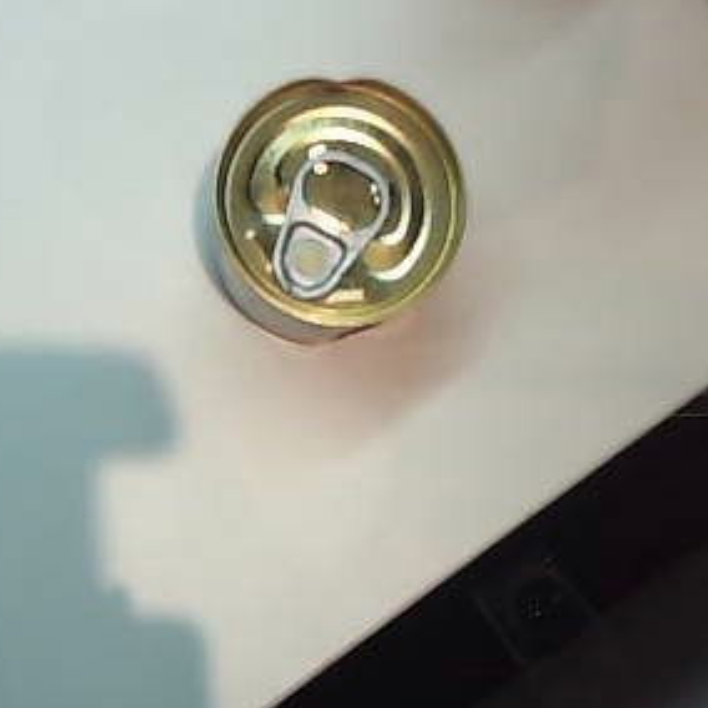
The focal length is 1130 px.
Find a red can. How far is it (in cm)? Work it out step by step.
Position in the image: (330, 210)
Endpoints: (241, 120), (417, 297)
Size in the image = sqrt((417 - 241)**2 + (297 - 120)**2) = 250 px
Physical size ~ 5.3 cm
Depth = focal length * physical size / size in the image = 1130 * 5.3 / 250 = 24.0 cm
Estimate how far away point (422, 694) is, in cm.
93.6
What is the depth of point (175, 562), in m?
0.269
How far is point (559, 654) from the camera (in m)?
0.930
